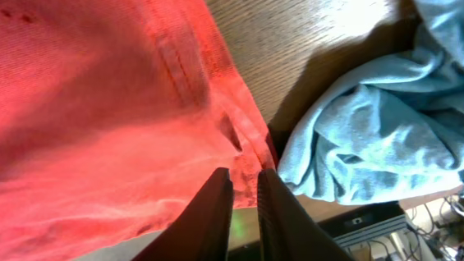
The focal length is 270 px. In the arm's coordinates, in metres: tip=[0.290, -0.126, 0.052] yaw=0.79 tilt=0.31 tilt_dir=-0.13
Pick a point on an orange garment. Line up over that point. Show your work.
Orange garment: pixel (121, 112)
Where the gripper would land: (223, 115)
Gap right in the picture ≈ -0.049 m
Gap up in the picture ≈ 0.009 m
Picture right, in the arm's axes = (cos(yaw), sin(yaw)) = (cos(0.79), sin(0.79)) = (0.704, 0.710)
Picture up, in the arm's axes = (-sin(yaw), cos(yaw)) = (-0.710, 0.704)
Move = gap right × picture right + gap up × picture up = -0.049 × (0.704, 0.710) + 0.009 × (-0.710, 0.704) = (-0.041, -0.028) m
Goal = tip + move = (0.290, -0.126) + (-0.041, -0.028) = (0.249, -0.154) m
Distance to move = √((-0.041)² + (-0.028)²) = 0.050 m
Lined up to begin with (within 0.02 m)? 0.050 ≥ 0.02, so no
